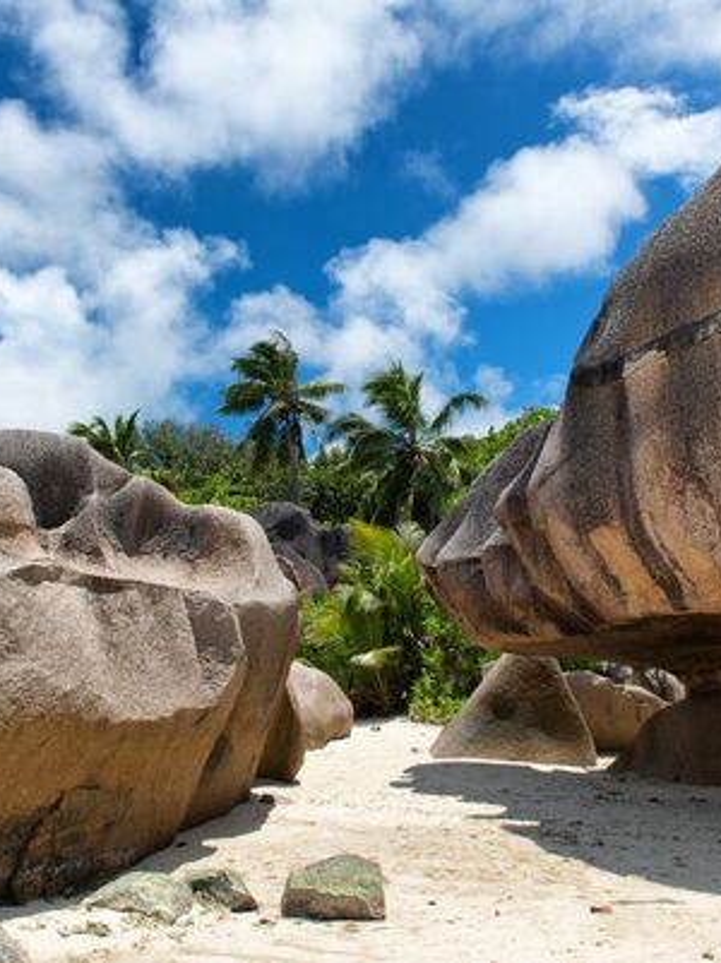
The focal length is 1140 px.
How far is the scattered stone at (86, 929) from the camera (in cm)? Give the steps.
Opposite edges: (62, 928), (112, 930)
Real span ~ 19.2 cm
Span in pixels = sqrt((112 - 62)**2 + (930 - 928)**2) = 50 px
Distance = focal length * real span / span in pixels = 1140 * 19.2 / 50 = 437.8 cm
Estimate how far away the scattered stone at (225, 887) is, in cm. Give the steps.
Opposite edges: (183, 875), (258, 904)
Real span ~ 34.4 cm
Span in pixels = sqrt((258 - 183)**2 + (904 - 875)**2) = 80 px
Distance = focal length * real span / span in pixels = 1140 * 34.4 / 80 = 490.2 cm
